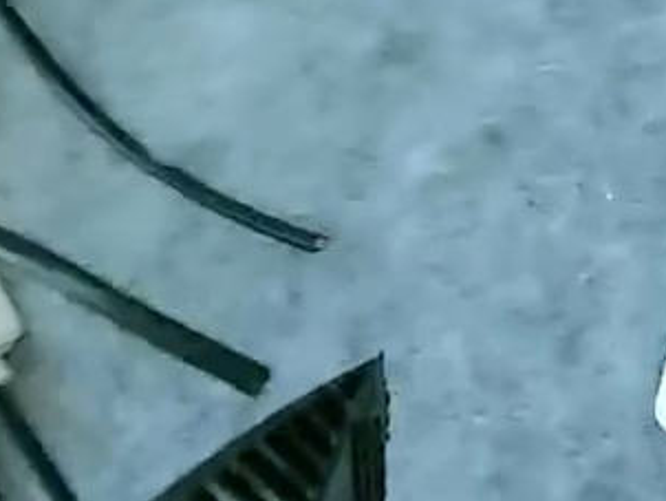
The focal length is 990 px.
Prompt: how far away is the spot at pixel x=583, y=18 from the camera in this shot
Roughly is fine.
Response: 16 centimeters from the camera.

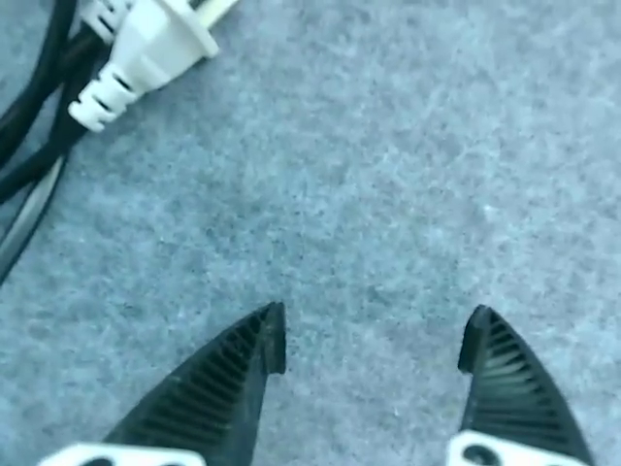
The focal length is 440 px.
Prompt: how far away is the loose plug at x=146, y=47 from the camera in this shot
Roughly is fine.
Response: 10 centimeters from the camera.

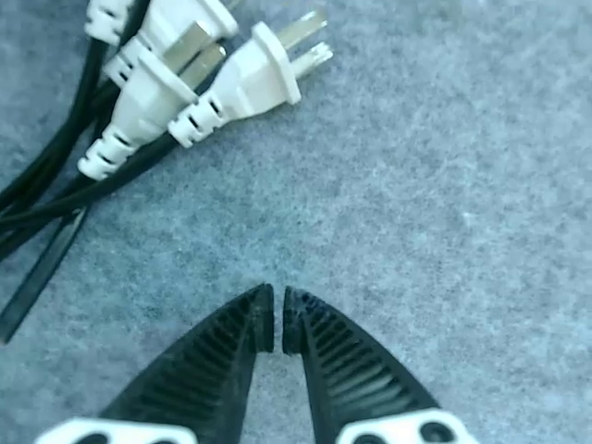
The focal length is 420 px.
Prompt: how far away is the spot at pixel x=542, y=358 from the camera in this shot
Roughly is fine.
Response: 13 centimeters from the camera.

